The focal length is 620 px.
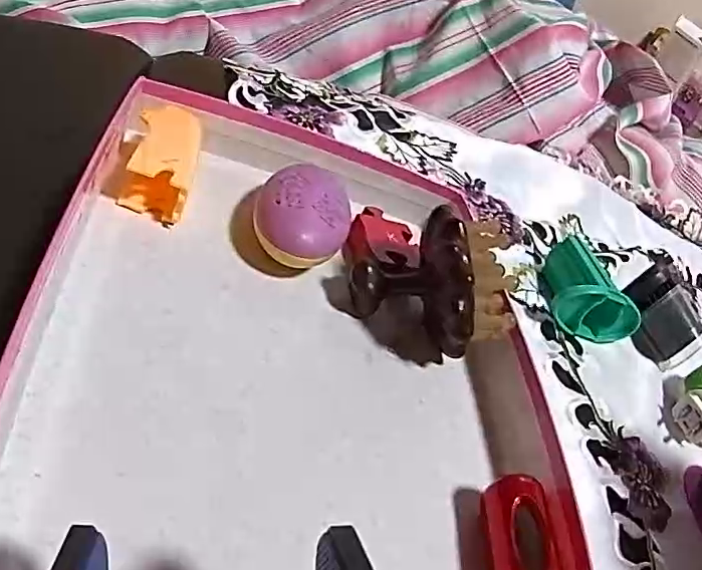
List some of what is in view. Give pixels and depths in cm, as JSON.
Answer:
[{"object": "small red toy", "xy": [381, 240], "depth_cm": 29.5}, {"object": "pink-rimmed white tray", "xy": [225, 441], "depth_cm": 18.9}, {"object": "orange block", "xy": [160, 160], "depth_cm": 25.0}, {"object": "brown comb-like massager", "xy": [446, 290], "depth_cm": 24.2}, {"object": "purple round case", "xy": [302, 215], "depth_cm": 25.6}]

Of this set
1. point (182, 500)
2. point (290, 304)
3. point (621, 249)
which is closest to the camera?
point (182, 500)

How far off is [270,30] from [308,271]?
1.507 feet

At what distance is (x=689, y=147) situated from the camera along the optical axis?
2.268 feet

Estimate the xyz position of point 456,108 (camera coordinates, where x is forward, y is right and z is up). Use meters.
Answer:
(0.637, 0.118, 0.188)

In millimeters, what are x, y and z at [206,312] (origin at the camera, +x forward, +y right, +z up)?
(228, -54, -10)

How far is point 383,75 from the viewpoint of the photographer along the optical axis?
653mm

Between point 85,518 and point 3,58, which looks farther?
point 3,58

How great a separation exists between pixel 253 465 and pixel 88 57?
326mm

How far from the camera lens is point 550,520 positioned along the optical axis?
19.9 centimetres

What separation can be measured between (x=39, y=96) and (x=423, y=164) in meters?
0.26

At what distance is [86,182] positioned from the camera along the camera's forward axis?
213 mm

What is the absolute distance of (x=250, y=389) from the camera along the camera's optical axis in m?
0.21

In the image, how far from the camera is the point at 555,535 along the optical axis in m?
0.19

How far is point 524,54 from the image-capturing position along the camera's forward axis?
621mm

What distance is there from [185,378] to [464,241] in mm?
122

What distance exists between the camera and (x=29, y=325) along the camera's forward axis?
0.528ft

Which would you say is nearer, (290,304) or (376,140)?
(290,304)
